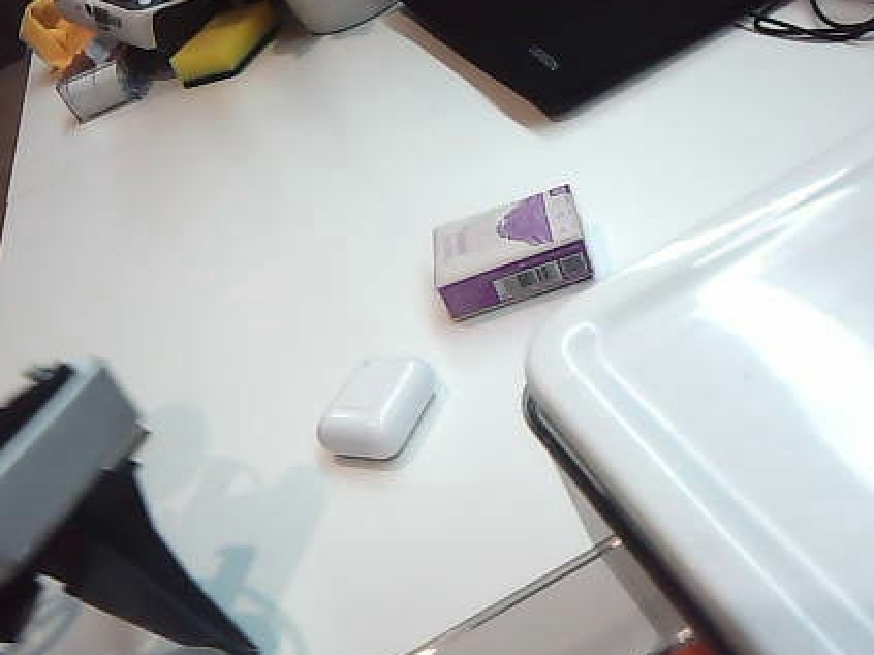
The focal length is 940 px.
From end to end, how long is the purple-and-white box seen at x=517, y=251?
7.4 cm

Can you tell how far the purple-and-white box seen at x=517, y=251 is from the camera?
44.9 cm

